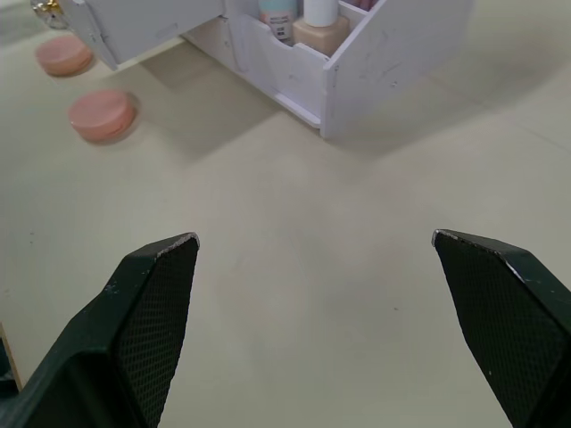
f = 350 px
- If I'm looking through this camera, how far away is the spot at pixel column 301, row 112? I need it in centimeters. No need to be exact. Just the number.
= 29
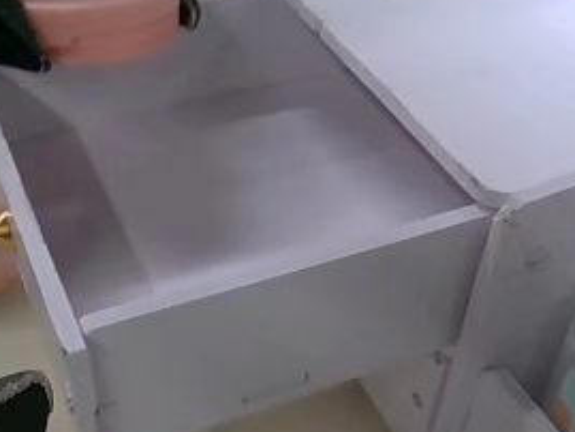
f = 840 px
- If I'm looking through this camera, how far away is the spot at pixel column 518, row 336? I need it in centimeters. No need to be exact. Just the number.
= 23
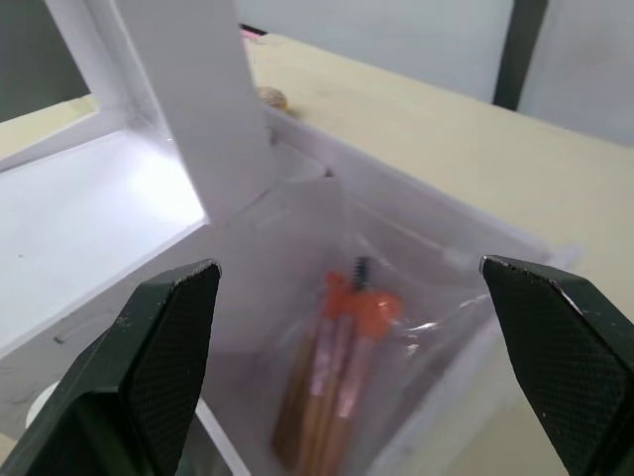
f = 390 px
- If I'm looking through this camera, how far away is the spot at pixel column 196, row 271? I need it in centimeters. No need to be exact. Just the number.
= 9
